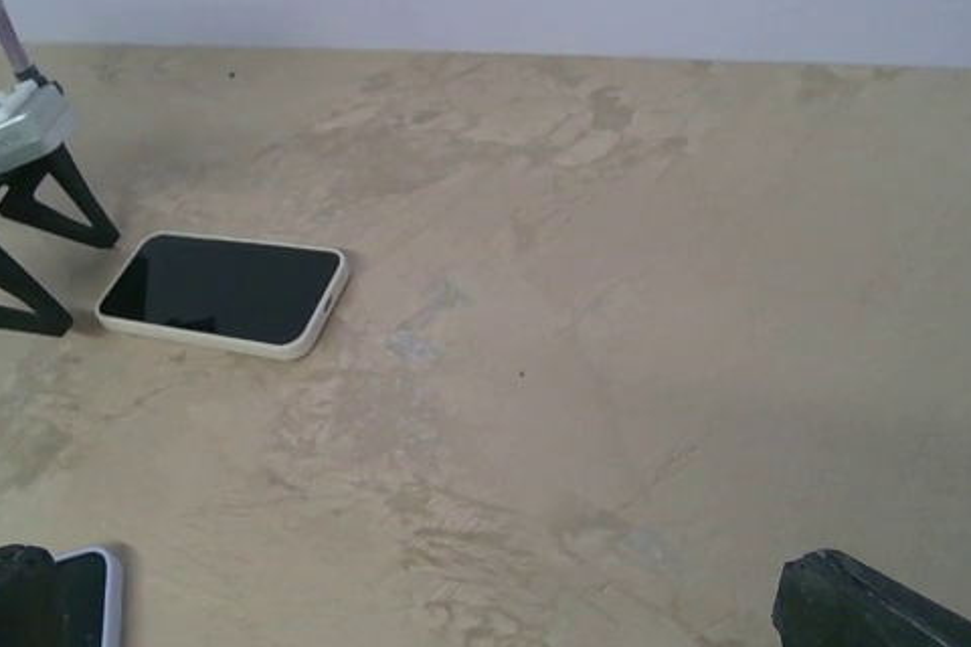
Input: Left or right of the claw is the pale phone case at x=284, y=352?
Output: Left, judging by the image.
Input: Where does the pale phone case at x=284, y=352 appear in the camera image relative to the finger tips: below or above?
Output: The pale phone case at x=284, y=352 appears above the finger tips in the camera image.
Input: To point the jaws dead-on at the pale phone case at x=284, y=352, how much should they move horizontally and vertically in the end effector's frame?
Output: Go 74 mm left and 131 mm down.
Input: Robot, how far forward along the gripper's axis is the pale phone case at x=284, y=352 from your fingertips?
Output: About 303 mm.
